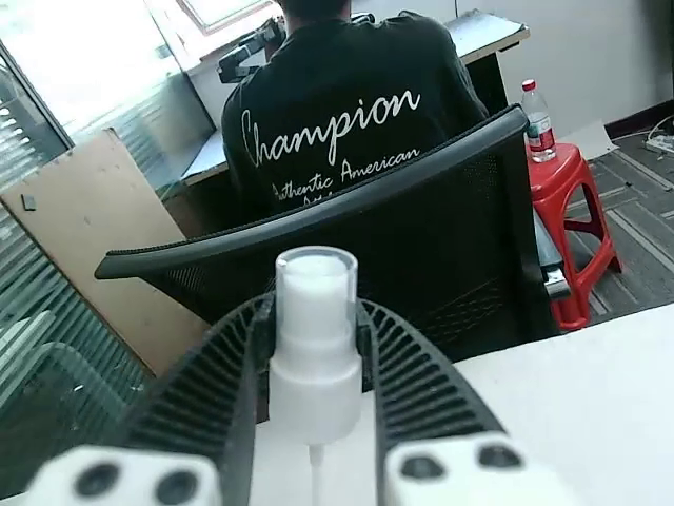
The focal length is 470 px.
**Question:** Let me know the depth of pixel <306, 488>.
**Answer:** 17.9 in.

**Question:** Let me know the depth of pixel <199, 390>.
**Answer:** 3.9 in.

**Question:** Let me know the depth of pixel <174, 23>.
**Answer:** 82.3 in.

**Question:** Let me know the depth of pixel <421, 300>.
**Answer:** 25.8 in.

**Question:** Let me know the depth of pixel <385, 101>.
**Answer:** 29.2 in.

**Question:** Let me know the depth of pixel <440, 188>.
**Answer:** 20.4 in.

